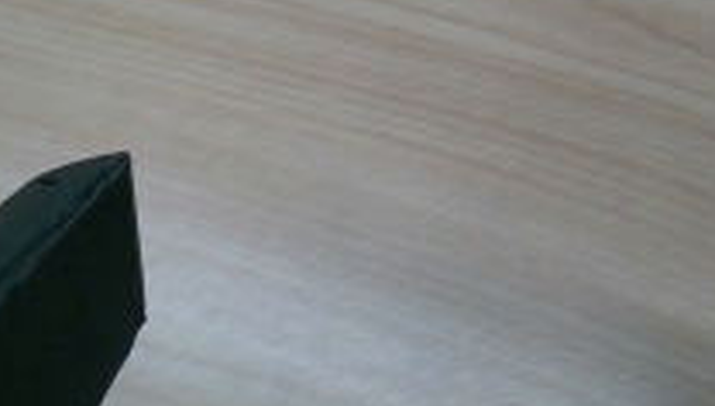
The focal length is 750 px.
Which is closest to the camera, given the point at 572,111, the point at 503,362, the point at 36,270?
the point at 36,270

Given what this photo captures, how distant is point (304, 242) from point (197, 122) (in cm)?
4.0

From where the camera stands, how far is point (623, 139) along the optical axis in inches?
5.64

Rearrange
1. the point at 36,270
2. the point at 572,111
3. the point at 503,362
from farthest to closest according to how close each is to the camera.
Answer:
the point at 572,111 > the point at 503,362 > the point at 36,270

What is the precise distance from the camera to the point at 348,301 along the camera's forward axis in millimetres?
138

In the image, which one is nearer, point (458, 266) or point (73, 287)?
point (73, 287)

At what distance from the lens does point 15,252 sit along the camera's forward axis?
0.237 ft

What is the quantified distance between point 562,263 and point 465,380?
2.7 centimetres

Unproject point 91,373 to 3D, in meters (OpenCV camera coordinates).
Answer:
(-0.029, 0.019, 0.085)

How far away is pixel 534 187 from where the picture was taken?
0.142 m

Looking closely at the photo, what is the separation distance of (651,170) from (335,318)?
0.214ft

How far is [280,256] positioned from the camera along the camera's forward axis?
14.5 centimetres

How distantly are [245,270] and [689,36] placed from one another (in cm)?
10.2

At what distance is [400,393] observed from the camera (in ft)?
0.421

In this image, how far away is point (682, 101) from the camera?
5.69 inches

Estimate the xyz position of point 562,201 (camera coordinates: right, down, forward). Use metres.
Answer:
(0.038, 0.000, 0.139)

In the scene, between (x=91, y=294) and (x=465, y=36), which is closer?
(x=91, y=294)

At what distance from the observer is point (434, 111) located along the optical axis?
15.4 cm

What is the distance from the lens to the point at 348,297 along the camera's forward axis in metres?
0.138

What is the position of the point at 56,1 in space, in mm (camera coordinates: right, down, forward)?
(-77, -52, 191)

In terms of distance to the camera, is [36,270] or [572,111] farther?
[572,111]

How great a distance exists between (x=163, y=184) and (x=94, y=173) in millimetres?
68
